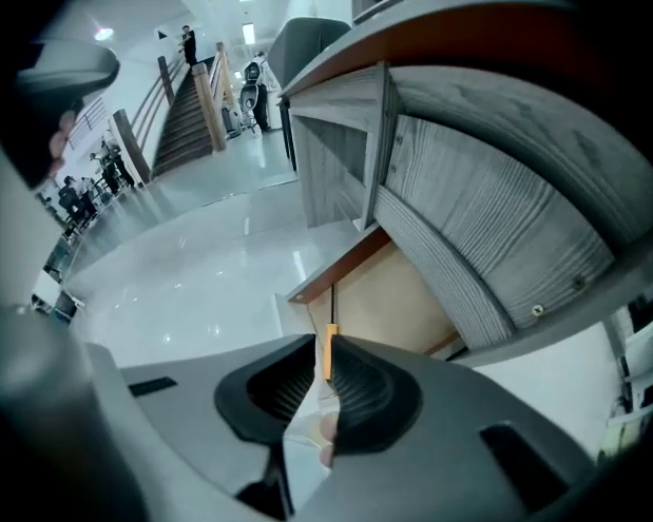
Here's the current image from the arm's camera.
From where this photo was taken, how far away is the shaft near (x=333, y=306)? Around 11.3 inches.
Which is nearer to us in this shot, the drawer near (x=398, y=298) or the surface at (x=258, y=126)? The drawer near (x=398, y=298), by the look of it.
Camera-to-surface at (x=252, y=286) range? Approximately 29.8 inches.
